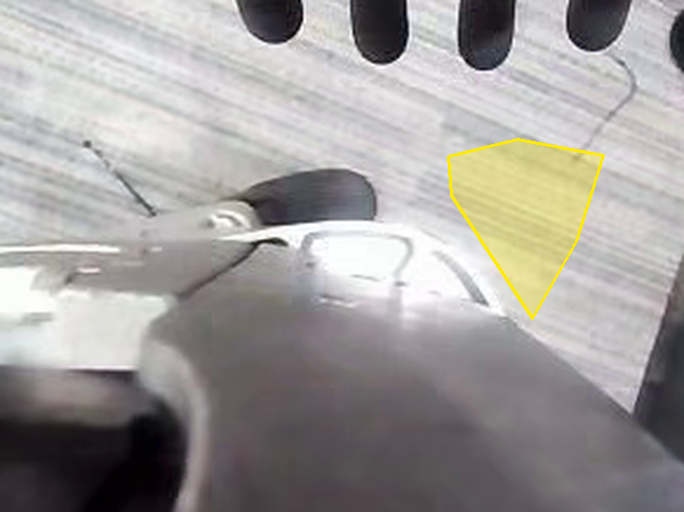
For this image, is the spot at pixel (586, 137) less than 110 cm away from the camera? Yes
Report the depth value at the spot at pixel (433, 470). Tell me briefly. 7.1 cm, roughly.
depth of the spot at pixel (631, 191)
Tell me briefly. Approximately 61.4 cm.
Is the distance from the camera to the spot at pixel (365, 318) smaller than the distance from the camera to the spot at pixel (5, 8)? Yes
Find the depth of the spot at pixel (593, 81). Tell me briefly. Looks like 61.0 cm.
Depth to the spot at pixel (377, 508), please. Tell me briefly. 6.6 cm, roughly.
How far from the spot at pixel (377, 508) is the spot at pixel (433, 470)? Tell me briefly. Around 0.8 cm.
